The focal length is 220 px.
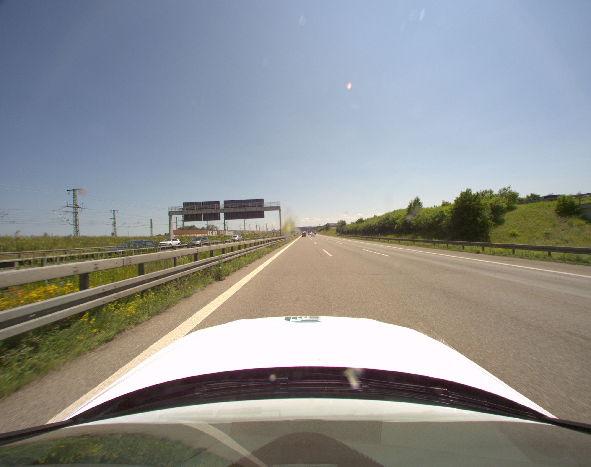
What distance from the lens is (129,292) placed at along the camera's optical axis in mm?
4221

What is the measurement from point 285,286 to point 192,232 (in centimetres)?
7606

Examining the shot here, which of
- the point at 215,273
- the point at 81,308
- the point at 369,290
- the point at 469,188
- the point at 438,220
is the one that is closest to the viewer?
the point at 81,308

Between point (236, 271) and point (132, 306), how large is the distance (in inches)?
213

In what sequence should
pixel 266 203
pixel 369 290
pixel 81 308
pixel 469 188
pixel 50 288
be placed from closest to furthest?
pixel 81 308
pixel 50 288
pixel 369 290
pixel 469 188
pixel 266 203

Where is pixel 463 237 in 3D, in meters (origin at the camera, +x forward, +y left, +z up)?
(31.81, -23.61, -0.67)

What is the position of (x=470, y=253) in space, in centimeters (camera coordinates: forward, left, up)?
(1575, -1217, -149)

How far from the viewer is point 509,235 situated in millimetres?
28492

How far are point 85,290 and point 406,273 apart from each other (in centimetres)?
888

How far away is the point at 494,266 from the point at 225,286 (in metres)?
11.4

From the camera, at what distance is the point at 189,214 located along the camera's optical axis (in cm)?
4942

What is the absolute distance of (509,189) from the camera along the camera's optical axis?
36140 mm

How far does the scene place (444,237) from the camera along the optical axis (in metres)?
35.0

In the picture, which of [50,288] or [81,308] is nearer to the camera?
[81,308]

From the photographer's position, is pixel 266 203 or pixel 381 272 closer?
pixel 381 272

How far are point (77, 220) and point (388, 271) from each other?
63115 millimetres

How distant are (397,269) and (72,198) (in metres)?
63.9

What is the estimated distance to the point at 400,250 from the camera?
19.2 metres

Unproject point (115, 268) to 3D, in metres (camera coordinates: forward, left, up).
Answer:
(4.16, 3.47, -0.67)

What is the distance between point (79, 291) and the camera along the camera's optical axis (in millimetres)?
3534

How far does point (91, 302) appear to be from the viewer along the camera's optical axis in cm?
343

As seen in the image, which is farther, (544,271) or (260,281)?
(544,271)

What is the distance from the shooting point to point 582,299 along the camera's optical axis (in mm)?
4871
